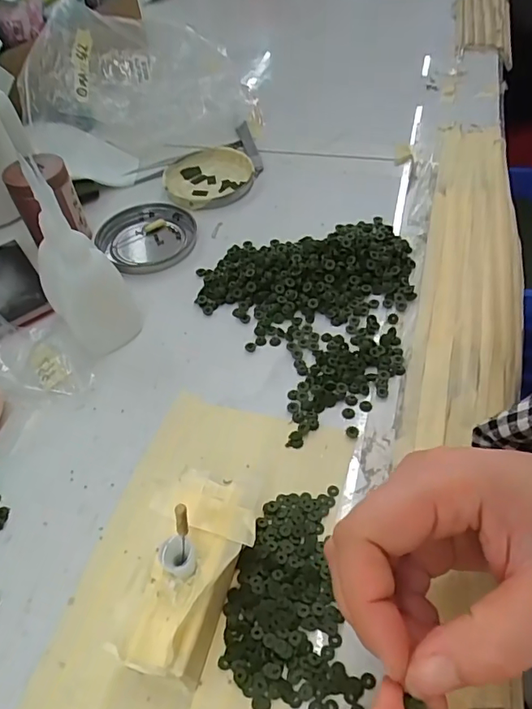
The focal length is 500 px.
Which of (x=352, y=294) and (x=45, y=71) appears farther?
(x=45, y=71)

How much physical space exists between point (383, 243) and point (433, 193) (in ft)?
0.291

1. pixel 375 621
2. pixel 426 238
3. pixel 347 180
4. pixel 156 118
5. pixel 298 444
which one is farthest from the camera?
pixel 156 118

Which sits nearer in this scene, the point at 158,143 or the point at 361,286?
the point at 361,286

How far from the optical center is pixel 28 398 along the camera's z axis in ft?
0.985

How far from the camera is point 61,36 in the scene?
462 mm

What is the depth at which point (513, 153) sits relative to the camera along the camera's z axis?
1.124m

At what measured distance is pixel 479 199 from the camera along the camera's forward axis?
40.7 cm

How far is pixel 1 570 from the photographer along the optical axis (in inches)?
9.52

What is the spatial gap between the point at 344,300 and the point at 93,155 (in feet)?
0.963

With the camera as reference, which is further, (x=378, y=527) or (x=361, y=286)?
(x=361, y=286)

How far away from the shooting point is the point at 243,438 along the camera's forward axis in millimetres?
284

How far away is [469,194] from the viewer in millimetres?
411

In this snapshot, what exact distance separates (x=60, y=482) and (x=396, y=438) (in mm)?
187

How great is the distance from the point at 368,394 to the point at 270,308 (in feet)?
0.300

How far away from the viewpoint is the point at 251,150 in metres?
0.482

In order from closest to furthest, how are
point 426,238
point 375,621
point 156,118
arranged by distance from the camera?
point 375,621 < point 426,238 < point 156,118

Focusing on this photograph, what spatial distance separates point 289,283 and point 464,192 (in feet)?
0.582

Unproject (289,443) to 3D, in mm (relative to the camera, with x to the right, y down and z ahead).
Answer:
(13, 50, 279)

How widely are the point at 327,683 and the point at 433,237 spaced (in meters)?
0.302

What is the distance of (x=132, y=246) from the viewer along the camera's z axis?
0.406 metres

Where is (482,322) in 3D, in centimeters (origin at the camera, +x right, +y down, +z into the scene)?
(13.5, -1.9, 32.1)

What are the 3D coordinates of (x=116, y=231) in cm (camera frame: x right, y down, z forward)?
(-12.4, -10.1, 41.8)
